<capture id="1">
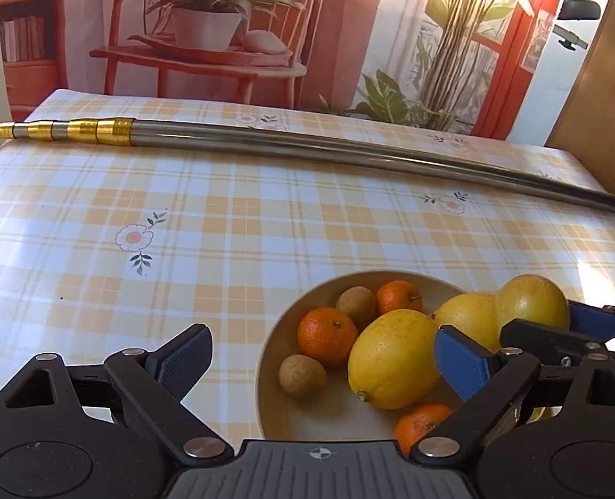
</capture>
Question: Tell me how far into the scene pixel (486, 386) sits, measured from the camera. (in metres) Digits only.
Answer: 0.079

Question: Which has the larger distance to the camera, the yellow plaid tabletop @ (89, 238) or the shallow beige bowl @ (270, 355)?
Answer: yellow plaid tabletop

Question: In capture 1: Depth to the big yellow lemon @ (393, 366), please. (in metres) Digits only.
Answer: 0.200

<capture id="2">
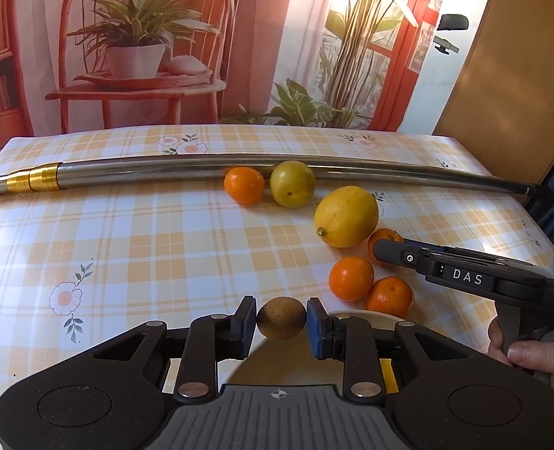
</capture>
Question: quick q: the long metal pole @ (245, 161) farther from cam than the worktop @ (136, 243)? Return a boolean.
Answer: true

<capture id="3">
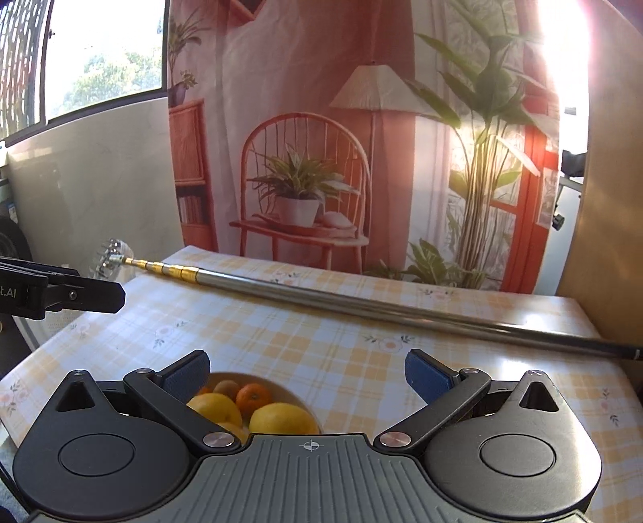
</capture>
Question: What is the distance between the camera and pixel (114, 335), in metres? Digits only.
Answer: 0.394

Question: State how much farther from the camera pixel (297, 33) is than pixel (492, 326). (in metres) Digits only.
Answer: 0.255

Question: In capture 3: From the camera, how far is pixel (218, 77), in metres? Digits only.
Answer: 0.763

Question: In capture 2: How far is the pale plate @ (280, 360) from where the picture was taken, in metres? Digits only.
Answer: 0.173

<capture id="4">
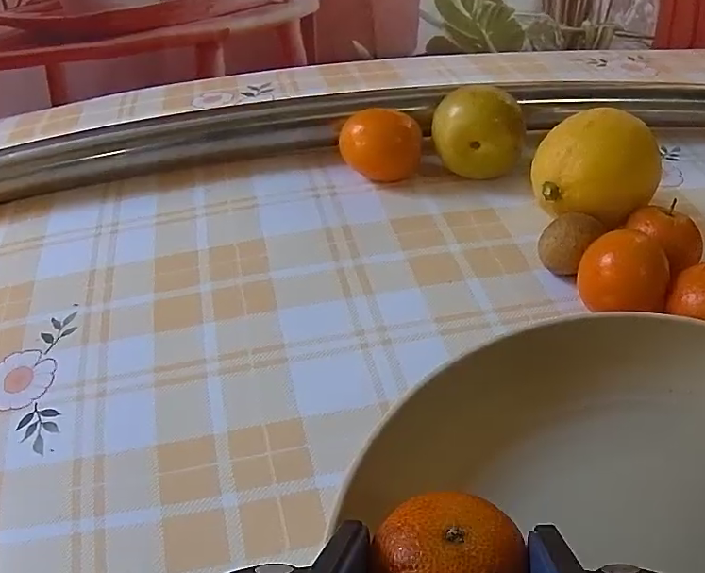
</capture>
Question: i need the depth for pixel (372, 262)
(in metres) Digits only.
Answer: 0.295

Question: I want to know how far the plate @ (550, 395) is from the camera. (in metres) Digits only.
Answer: 0.216

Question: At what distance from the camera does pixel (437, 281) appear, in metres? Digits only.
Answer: 0.283

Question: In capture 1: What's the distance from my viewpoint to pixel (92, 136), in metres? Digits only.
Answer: 0.371

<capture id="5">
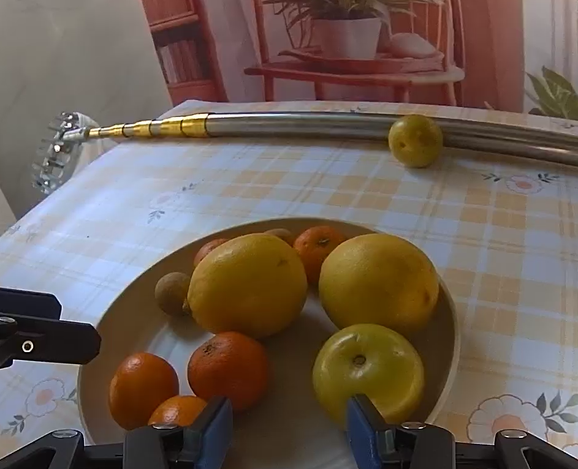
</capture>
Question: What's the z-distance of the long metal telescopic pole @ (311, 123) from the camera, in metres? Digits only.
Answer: 0.468

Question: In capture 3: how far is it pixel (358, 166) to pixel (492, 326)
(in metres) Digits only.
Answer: 0.543

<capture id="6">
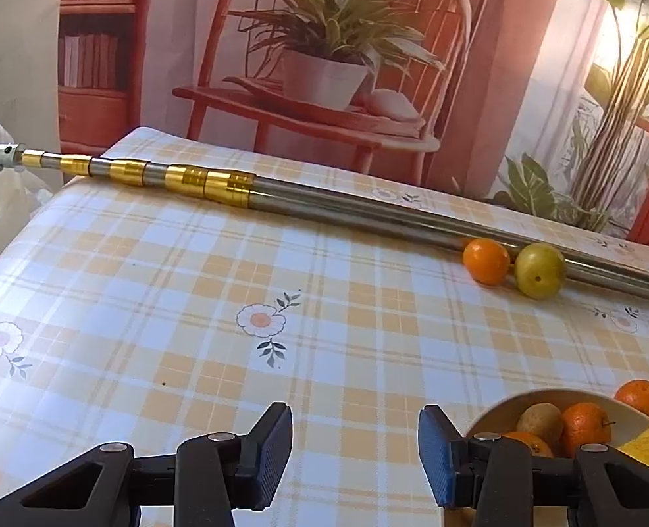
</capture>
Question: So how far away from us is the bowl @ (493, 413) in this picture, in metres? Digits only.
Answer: 0.240

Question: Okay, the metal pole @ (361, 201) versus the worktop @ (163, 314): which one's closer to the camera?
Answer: worktop

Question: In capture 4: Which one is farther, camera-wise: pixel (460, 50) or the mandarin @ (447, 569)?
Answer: pixel (460, 50)

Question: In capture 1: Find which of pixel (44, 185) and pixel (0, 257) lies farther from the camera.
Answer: pixel (44, 185)

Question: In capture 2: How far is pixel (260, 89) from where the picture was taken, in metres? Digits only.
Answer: 0.660

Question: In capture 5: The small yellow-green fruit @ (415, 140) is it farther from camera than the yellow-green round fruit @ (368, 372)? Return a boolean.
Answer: true

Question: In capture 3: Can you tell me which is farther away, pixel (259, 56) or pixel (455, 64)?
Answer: pixel (259, 56)

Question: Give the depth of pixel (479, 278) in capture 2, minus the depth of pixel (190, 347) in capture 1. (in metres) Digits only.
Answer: 0.030

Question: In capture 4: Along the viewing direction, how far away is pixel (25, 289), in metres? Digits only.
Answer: 0.290

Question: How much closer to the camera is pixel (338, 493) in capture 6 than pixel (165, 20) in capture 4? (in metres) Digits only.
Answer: 0.497

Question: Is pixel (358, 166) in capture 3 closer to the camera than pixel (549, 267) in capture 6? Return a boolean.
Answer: false

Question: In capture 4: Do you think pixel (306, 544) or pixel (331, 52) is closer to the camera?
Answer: pixel (306, 544)

